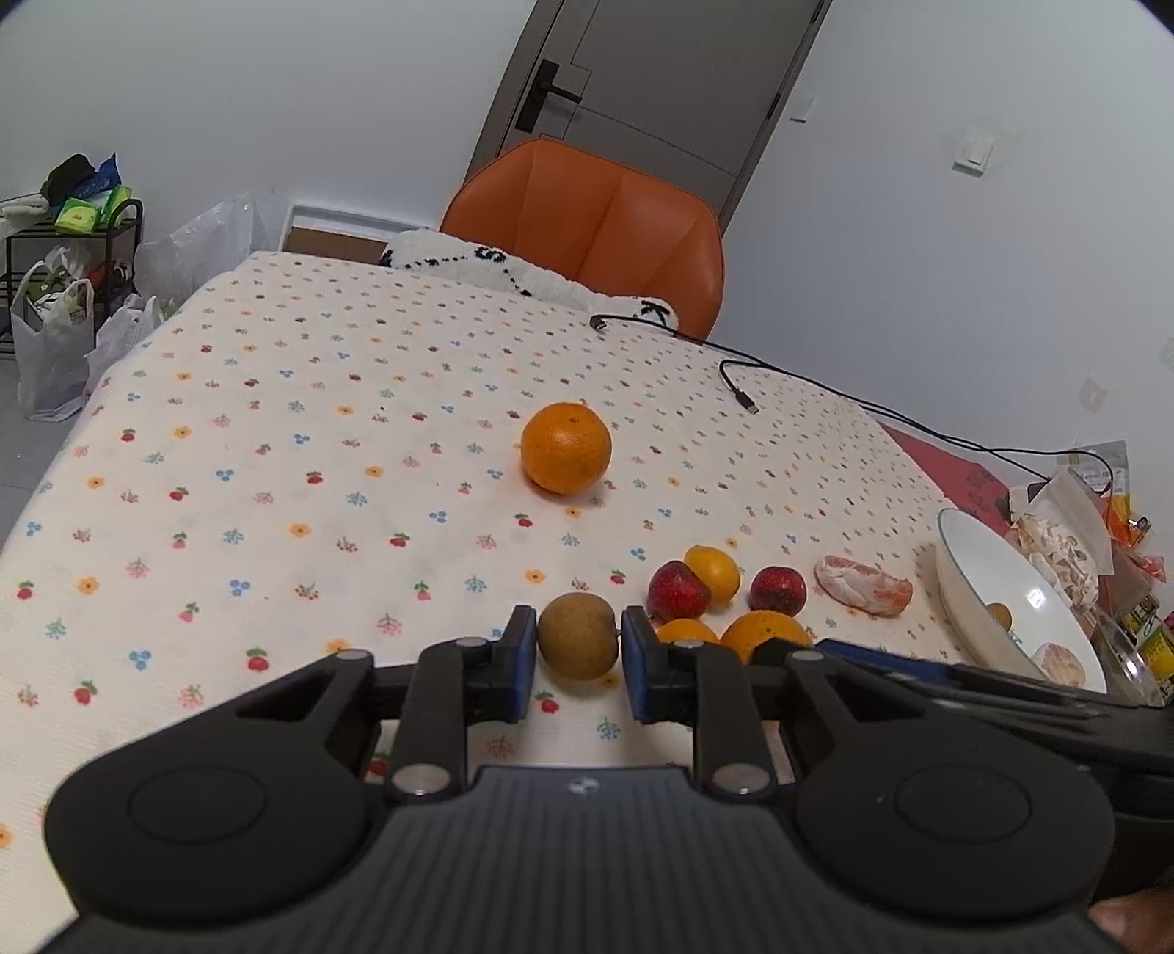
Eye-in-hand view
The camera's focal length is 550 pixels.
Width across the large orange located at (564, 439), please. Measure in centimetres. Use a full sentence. Measured across, the large orange located at (564, 439) comes to 4.1 centimeters.
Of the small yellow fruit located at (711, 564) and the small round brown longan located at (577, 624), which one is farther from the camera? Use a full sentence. Of the two, the small round brown longan located at (577, 624) and the small yellow fruit located at (711, 564), the farther is the small yellow fruit.
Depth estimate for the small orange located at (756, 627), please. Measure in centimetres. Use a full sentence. From where the picture was taken, the small orange located at (756, 627) is about 17.8 centimeters away.
